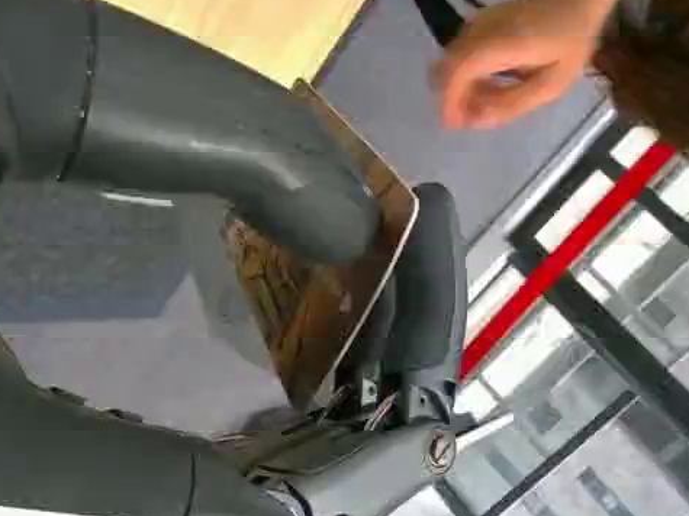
For this image, determine the depth of pixel [273, 13]. About 1.9 ft.
Judge whether pixel [9, 226] lies more than 3.4 ft away from the camera. Yes.
the depth at pixel [209, 267]? About 4.5 ft.
please estimate depth for pixel [240, 323] About 4.4 ft.
What's the depth of pixel [199, 399] in this frame? About 8.1 ft.
